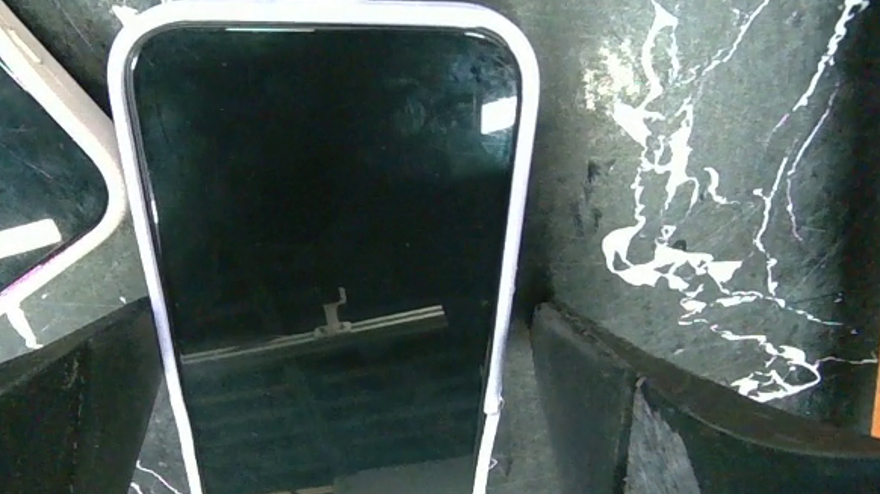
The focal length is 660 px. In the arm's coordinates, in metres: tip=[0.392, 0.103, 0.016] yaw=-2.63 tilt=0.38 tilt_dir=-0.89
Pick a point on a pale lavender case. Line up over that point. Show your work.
Pale lavender case: pixel (328, 277)
Where the gripper would land: (346, 313)
Gap right in the image ≈ -0.002 m
Gap up in the image ≈ 0.015 m
Image right, in the arm's axes = (cos(yaw), sin(yaw)) = (cos(-2.63), sin(-2.63)) = (-0.872, -0.490)
Image up, in the arm's axes = (-sin(yaw), cos(yaw)) = (0.490, -0.872)
Move = gap right × image right + gap up × image up = -0.002 × (-0.872, -0.490) + 0.015 × (0.490, -0.872) = (0.009, -0.012) m
New position = tip + move = (0.392, 0.103) + (0.009, -0.012) = (0.401, 0.091) m
Distance to move = √(0.009² + (-0.012)²) = 0.015 m
Lined up already (within 0.02 m)? 0.015 < 0.02, so yes
